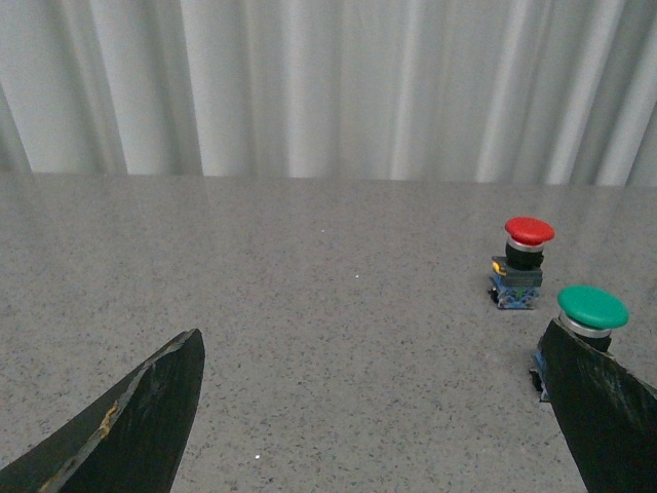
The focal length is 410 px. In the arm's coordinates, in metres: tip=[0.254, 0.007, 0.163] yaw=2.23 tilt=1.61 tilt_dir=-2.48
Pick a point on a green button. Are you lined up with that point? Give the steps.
Green button: at (589, 305)
Where the gripper would land if it went straight down: below the picture
Gap right in the picture ~ 0.153 m
Gap up in the picture ~ 0.123 m
Picture right, in the arm's axes = (cos(yaw), sin(yaw)) = (cos(2.23), sin(2.23)) = (-0.612, 0.790)
Picture up, in the arm's axes = (-sin(yaw), cos(yaw)) = (-0.790, -0.612)
Move = gap right * picture right + gap up * picture up = 0.153 * (-0.612, 0.790) + 0.123 * (-0.790, -0.612) = (-0.191, 0.046) m
New position = tip + move = (0.254, 0.007) + (-0.191, 0.046) = (0.063, 0.053) m
Distance to move = sqrt((-0.191)**2 + 0.046**2) = 0.196 m
Lined up (within 0.02 m)? 0.196 >= 0.02, so no
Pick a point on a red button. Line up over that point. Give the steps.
Red button: at (530, 231)
Where the gripper would land if it went straight down: below the picture
Gap right in the picture ~ 0.158 m
Gap up in the picture ~ 0.222 m
Picture right, in the arm's axes = (cos(yaw), sin(yaw)) = (cos(2.23), sin(2.23)) = (-0.612, 0.790)
Picture up, in the arm's axes = (-sin(yaw), cos(yaw)) = (-0.790, -0.612)
Move = gap right * picture right + gap up * picture up = 0.158 * (-0.612, 0.790) + 0.222 * (-0.790, -0.612) = (-0.272, -0.011) m
New position = tip + move = (0.254, 0.007) + (-0.272, -0.011) = (-0.018, -0.004) m
Distance to move = sqrt((-0.272)**2 + (-0.011)**2) = 0.272 m
Lined up before moving (within 0.02 m)? 0.272 >= 0.02, so no
